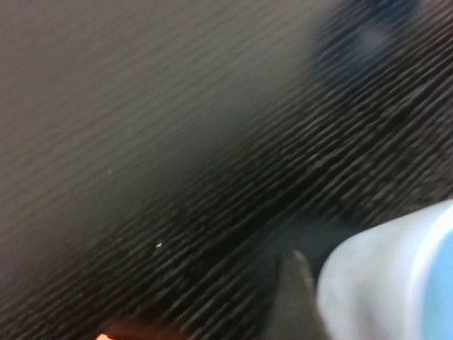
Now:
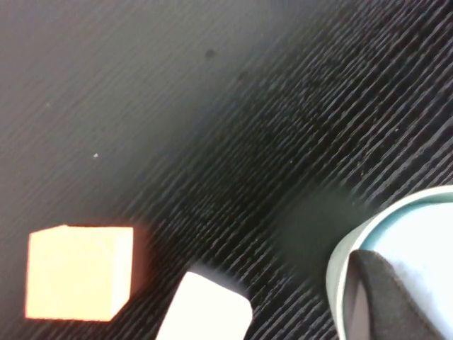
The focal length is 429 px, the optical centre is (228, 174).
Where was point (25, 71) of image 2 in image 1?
[97, 113]
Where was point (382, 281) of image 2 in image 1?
on the gripper
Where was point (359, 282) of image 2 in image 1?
on the gripper
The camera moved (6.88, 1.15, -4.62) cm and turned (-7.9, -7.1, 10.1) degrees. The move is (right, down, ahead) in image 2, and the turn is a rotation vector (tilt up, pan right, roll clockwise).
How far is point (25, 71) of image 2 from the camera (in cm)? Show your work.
Match in image 1: (97, 113)
Lens distortion: small
Without the rotation = (97, 113) rotated by (7.9, 7.1, -10.1) degrees = (137, 74)
Disparity in x = 137 - 25 = 112 px
Pixels from centre = 137 - 228 = -91 px
Depth = (focal length * move right - pixels from centre * move ahead) / disparity = (429 * 6.88 - (-91) * (-4.62)) / 112 = (2951.52 - 420.42) / 112 = 2531.1 / 112 = 22.6 cm
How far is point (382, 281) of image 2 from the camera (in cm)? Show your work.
Match in image 1: it moves with the camera, so can't triangulate
Estimated depth ≈ 9.4 cm
